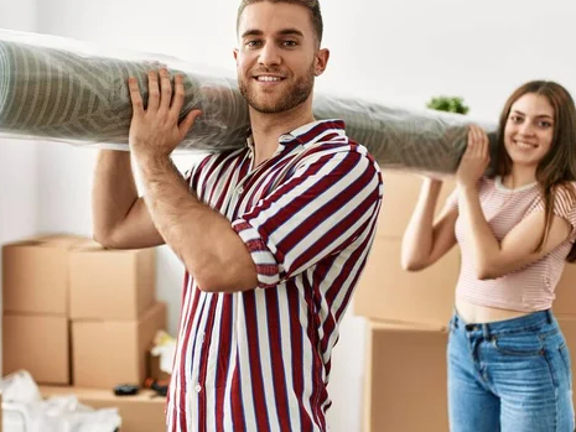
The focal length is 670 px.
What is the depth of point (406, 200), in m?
2.39
